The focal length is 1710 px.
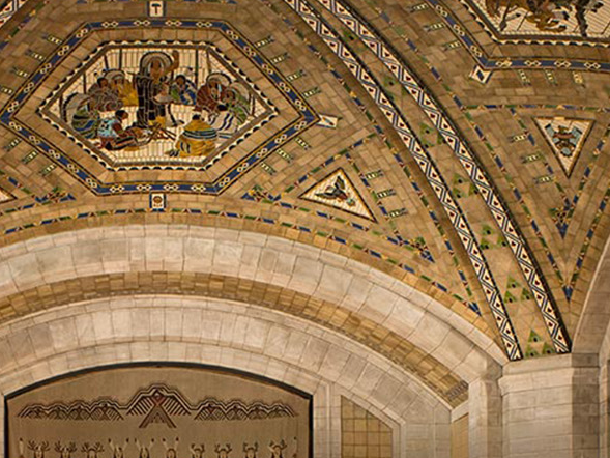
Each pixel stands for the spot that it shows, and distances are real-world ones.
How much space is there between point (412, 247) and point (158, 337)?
4.52 m

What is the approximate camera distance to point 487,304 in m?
16.7

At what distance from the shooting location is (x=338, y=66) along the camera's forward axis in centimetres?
1492

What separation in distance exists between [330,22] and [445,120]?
4.82 feet

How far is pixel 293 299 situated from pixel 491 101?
505 cm

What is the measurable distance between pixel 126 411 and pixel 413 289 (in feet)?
16.1

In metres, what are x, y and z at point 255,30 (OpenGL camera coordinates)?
(-0.43, 1.69, -14.76)

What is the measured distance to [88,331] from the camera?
19822 mm

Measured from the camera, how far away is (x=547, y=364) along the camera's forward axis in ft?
54.0

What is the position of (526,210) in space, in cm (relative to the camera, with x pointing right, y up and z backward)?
(200, 16, -1574)

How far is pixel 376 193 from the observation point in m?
16.3

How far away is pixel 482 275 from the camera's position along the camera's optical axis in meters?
16.5

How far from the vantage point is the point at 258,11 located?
14.5 m

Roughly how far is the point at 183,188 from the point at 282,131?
134cm

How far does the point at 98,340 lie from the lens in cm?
1993

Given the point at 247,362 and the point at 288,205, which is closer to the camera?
the point at 288,205

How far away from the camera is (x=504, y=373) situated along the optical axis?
17017 millimetres

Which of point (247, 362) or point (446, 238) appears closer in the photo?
point (446, 238)

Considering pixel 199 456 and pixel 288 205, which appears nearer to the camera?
pixel 288 205

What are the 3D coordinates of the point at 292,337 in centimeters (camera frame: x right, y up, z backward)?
(-15, -127, -2013)

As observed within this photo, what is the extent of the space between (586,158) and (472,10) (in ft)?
6.43
